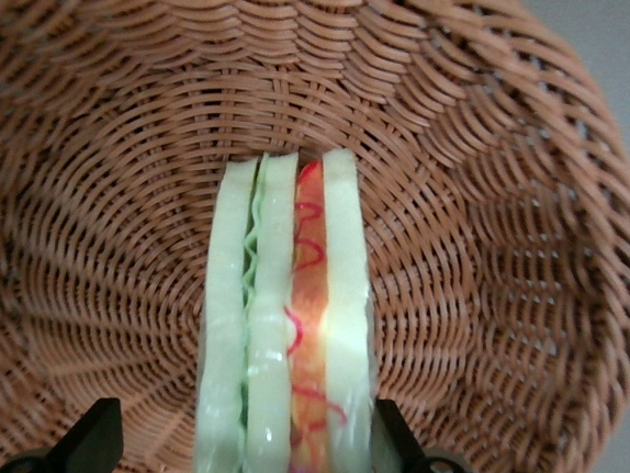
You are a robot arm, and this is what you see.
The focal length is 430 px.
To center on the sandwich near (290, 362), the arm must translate right.
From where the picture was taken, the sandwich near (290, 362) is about 123 mm away.
